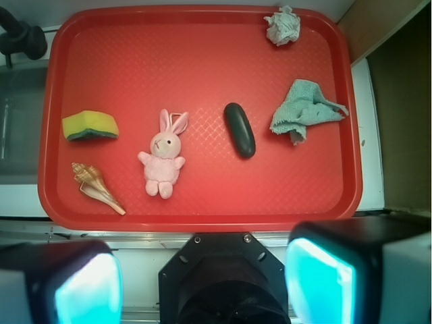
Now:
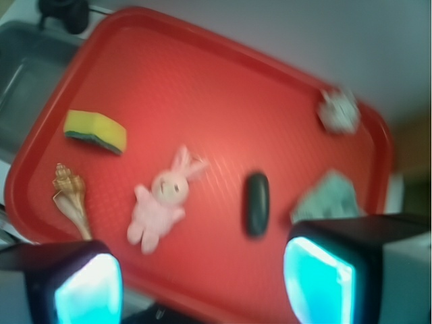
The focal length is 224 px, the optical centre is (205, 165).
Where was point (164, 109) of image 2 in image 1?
[135, 86]
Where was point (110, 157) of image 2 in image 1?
[109, 143]
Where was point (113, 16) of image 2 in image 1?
[62, 29]
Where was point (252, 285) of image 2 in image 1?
[263, 196]
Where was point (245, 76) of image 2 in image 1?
[190, 31]
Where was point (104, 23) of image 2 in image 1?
[57, 38]
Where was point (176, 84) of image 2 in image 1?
[136, 62]
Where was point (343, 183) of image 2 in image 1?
[308, 85]
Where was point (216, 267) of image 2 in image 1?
[228, 193]
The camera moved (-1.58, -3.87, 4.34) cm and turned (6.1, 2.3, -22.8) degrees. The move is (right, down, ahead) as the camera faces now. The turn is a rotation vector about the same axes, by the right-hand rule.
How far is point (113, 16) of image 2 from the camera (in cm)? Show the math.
Match in image 1: (62, 29)
Lens distortion: too large to triangulate
Depth by eye ≈ 25.9 cm
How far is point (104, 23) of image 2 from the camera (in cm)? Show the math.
Match in image 1: (57, 38)
Lens distortion: too large to triangulate
Depth by eye ≈ 25.4 cm
